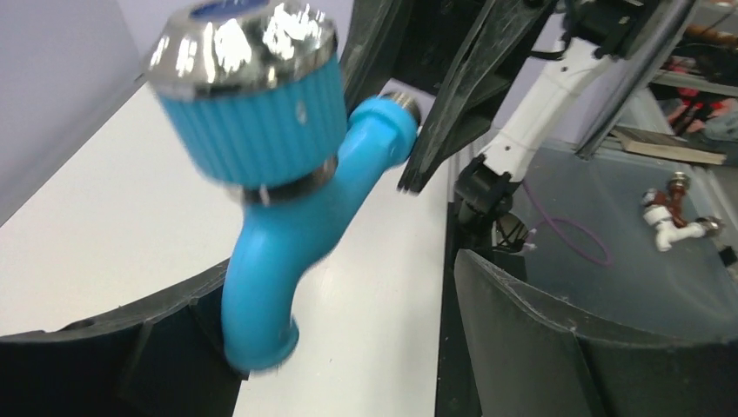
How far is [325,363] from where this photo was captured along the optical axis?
50.4 cm

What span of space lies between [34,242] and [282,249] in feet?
2.27

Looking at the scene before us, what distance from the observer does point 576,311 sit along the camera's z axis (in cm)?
8.7

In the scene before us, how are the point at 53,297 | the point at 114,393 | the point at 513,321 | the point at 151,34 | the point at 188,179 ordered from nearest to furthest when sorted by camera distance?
the point at 114,393, the point at 513,321, the point at 53,297, the point at 188,179, the point at 151,34

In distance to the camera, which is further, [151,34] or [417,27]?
[151,34]

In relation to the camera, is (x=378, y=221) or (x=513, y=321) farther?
(x=378, y=221)

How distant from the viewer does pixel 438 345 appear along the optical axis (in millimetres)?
535

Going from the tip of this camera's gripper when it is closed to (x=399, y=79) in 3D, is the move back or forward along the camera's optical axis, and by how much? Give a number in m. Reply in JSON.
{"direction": "forward", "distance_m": 0.046}

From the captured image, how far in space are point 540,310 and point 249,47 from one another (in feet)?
0.26

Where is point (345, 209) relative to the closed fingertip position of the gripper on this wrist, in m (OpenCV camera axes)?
(-0.003, -0.017, -0.040)

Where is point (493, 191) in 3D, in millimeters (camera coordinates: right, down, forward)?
(171, -31, 543)

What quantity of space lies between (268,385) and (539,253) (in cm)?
47.5

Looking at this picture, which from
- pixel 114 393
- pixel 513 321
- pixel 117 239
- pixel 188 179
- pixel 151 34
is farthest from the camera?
pixel 151 34

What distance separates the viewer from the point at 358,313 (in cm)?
55.4

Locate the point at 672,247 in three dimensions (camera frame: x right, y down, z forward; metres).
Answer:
(0.546, 0.063, 0.683)

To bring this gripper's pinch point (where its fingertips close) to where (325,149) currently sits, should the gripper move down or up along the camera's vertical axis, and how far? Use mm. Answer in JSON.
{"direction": "up", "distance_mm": 31}

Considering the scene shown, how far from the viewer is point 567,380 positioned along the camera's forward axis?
0.204 ft

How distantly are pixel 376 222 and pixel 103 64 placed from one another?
0.66 m

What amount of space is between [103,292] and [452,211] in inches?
22.20

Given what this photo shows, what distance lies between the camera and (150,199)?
647 millimetres

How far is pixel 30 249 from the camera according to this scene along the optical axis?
0.57m

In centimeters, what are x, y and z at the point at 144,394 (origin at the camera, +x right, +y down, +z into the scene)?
(-4.3, 3.4, 6.9)

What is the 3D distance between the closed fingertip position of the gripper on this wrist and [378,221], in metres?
0.51

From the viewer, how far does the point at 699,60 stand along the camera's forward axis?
1.12 metres

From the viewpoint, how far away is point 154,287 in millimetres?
549

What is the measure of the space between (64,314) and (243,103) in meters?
0.62

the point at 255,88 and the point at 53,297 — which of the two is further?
the point at 53,297
